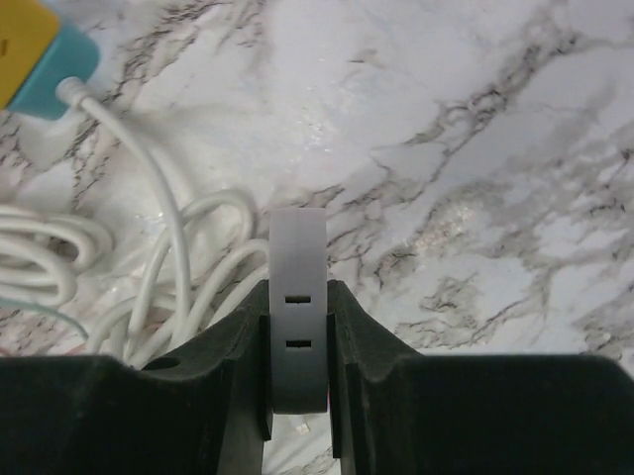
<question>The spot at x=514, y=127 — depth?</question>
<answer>About 20.3 centimeters</answer>
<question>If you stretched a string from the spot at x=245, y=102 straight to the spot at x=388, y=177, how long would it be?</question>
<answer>About 8.5 centimeters</answer>
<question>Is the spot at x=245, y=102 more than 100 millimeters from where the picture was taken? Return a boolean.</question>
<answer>True</answer>
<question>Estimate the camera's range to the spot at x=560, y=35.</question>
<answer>About 19.6 centimeters</answer>
